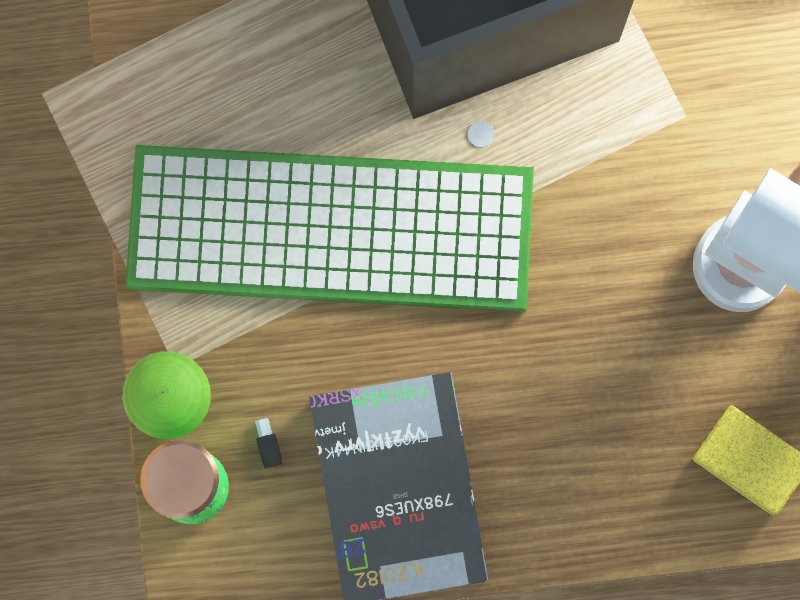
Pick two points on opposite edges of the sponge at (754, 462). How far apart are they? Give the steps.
Physical span ≈ 8.7 cm
Opposite edges: (710, 431), (793, 489)
Apparent span = √((793 - 710)² + (489 - 431)²) = 101 px
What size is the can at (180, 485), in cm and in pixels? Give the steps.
Physical span ≈ 6.5 cm
Opposite edges: (156, 510), (211, 455)
Apparent span = √((211 - 156)² + (510 - 455)²) = 78 px
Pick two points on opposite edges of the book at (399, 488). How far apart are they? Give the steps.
Physical span ≈ 12.6 cm
Opposite edges: (327, 501), (469, 476)
Apparent span = √((469 - 327)² + (501 - 476)²) = 144 px
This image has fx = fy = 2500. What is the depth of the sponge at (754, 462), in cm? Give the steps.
Distance from the camera = focal length × physical span / apparent span = 2500 × 8.7 / 101 = 215.3 cm
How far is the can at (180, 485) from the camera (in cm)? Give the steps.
Distance from the camera = focal length × physical span / apparent span = 2500 × 6.5 / 78 = 208.3 cm
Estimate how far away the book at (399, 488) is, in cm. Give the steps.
Distance from the camera = focal length × physical span / apparent span = 2500 × 12.6 / 144 = 218.8 cm
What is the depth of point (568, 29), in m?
2.135
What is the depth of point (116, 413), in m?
2.892
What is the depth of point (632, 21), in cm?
227.2
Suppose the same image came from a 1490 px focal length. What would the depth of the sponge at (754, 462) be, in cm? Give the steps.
Distance from the camera = focal length × physical span / apparent span = 1490 × 8.7 / 101 = 128.3 cm
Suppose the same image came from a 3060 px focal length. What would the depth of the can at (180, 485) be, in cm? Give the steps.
Distance from the camera = focal length × physical span / apparent span = 3060 × 6.5 / 78 = 255.0 cm
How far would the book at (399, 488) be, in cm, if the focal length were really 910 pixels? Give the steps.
Distance from the camera = focal length × physical span / apparent span = 910 × 12.6 / 144 = 79.6 cm
